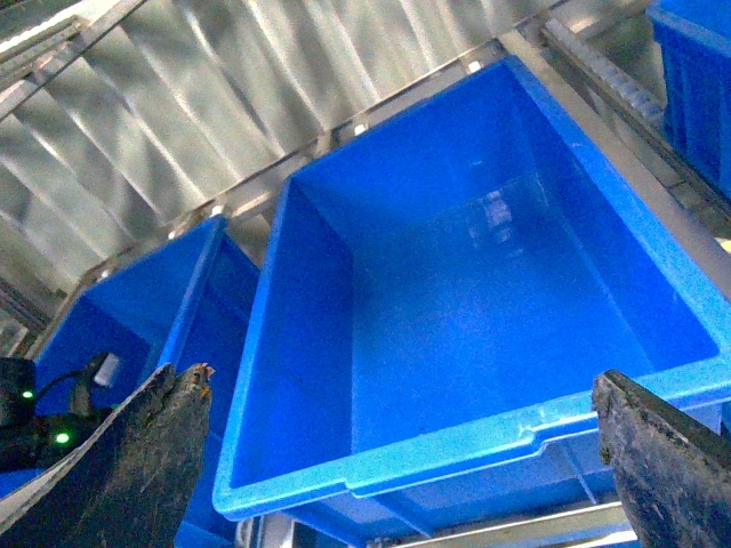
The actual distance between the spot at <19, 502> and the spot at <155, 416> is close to 2 centimeters.
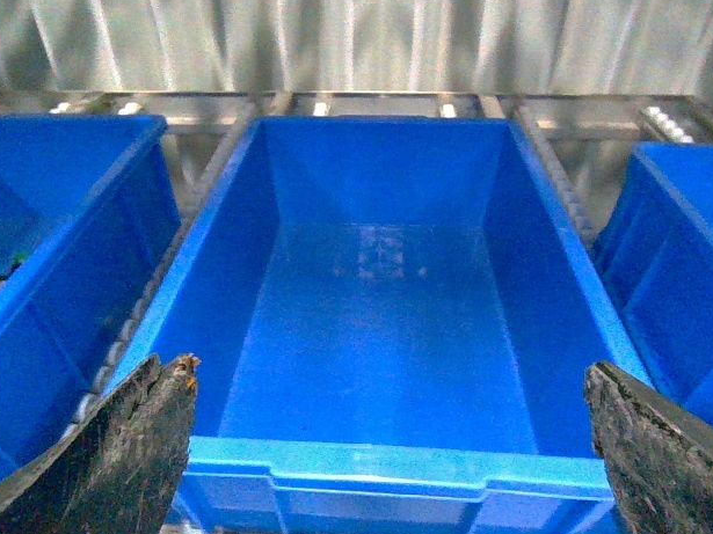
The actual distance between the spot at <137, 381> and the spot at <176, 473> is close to 2 centimeters.
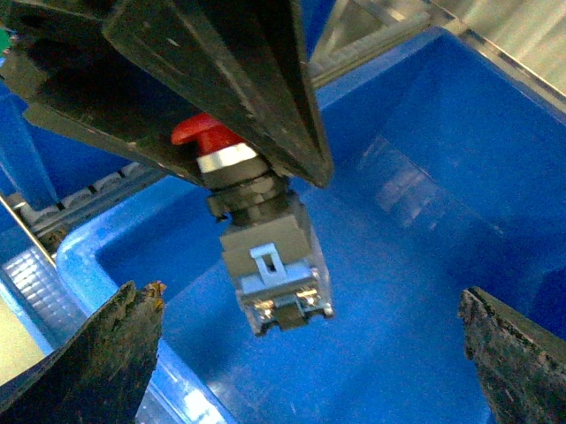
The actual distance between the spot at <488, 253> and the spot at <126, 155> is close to 50 centimeters.
